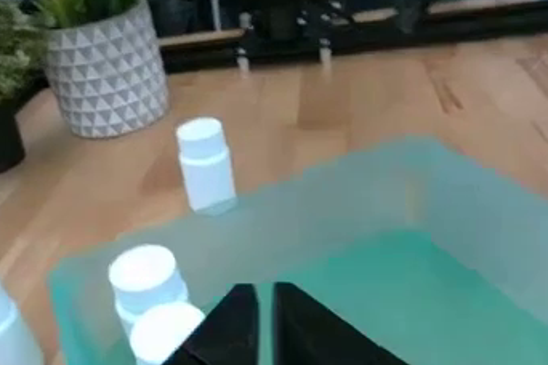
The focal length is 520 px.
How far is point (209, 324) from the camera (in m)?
0.085
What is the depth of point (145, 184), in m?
0.481
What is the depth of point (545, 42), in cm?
58.9
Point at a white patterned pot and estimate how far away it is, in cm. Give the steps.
Position in the image: (106, 69)
Edges: (91, 25), (129, 132)
Size in pixels = sqrt((129 - 91)**2 + (132 - 25)**2) = 114 px
True size ~ 11.8 cm
Depth = focal length * true size / size in pixels = 520 * 11.8 / 114 = 53.8 cm
